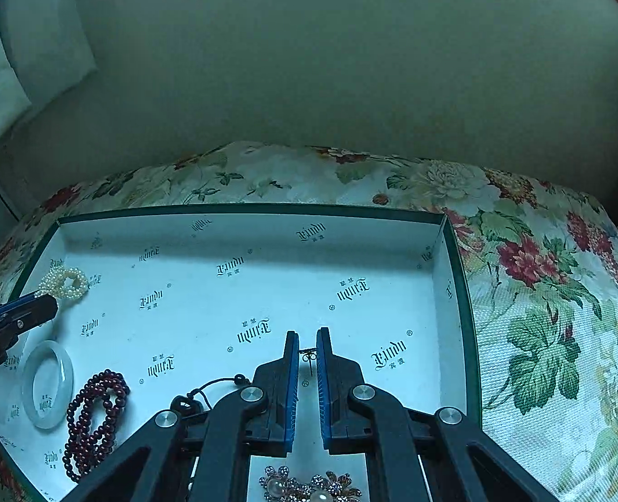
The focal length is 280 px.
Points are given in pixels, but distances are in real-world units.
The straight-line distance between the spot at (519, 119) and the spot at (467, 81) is 3.8 inches.
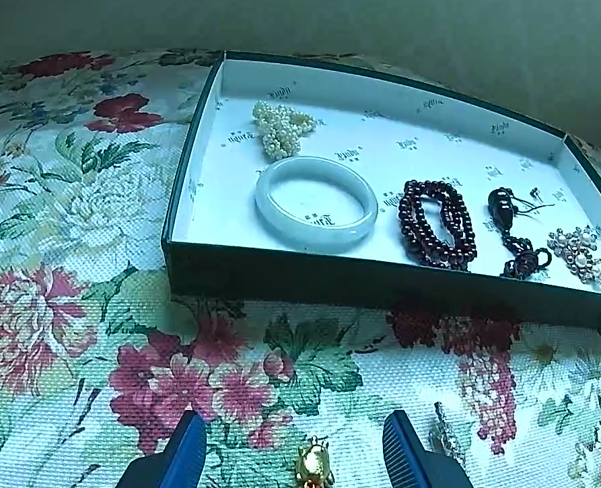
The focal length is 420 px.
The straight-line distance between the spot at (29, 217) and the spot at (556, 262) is 13.4 inches.
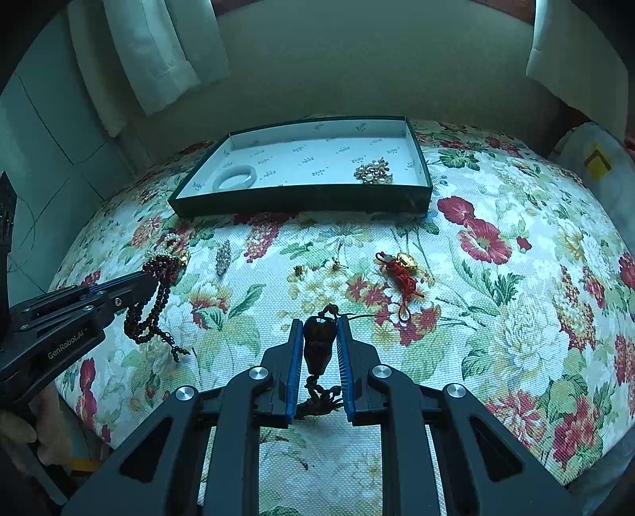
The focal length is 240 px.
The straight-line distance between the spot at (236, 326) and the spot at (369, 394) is 6.0 inches.
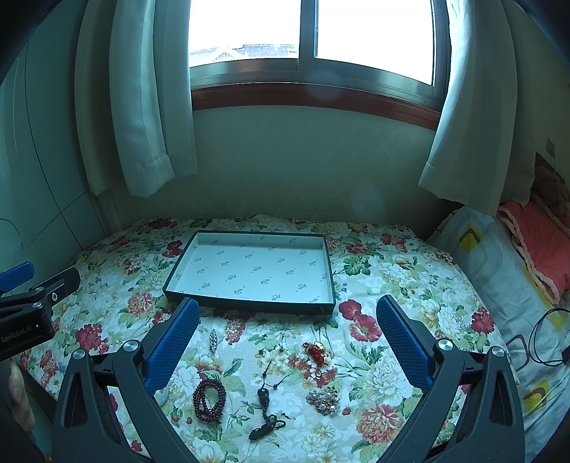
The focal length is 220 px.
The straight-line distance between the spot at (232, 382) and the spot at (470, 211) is 31.8 inches.
